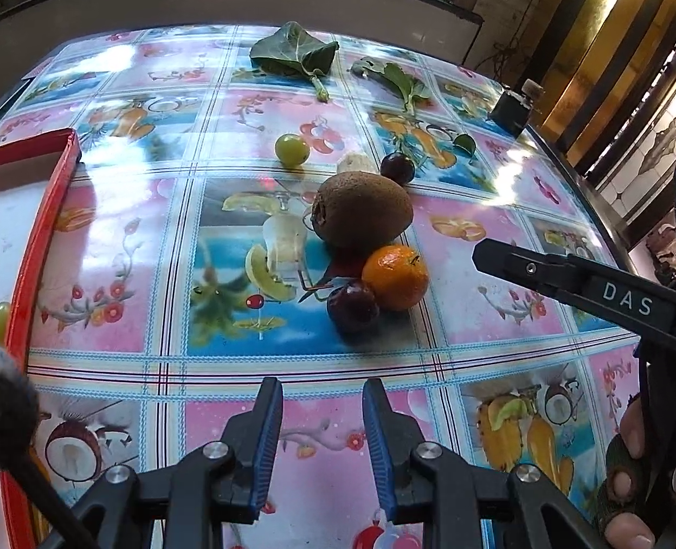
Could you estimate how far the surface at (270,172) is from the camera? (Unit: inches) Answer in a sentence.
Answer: Along the camera's viewing axis, the surface at (270,172) is 9.0 in out.
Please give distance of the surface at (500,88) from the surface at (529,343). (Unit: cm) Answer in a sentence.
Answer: The distance separating the surface at (500,88) and the surface at (529,343) is roughly 52.8 cm.
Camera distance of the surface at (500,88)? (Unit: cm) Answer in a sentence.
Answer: The camera is separated from the surface at (500,88) by 50.4 cm.
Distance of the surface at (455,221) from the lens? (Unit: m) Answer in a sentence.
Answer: Relative to the camera, the surface at (455,221) sits at a depth of 0.252 m.
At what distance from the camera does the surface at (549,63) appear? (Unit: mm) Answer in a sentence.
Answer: The camera is separated from the surface at (549,63) by 945 mm.
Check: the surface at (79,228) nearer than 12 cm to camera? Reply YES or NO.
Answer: NO
